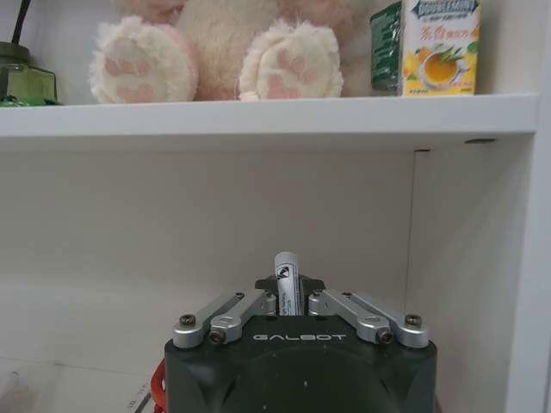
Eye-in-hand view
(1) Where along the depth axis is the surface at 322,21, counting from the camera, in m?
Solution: Roughly 0.280 metres from the viewpoint.
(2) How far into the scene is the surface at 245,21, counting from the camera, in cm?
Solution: 26.8 centimetres from the camera.
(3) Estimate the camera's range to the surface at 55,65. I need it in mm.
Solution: The depth is 383 millimetres.
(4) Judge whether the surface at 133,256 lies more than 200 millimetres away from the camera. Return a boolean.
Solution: True
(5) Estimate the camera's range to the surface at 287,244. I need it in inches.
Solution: The surface at 287,244 sits about 15.1 inches away.
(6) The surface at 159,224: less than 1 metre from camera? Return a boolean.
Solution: True
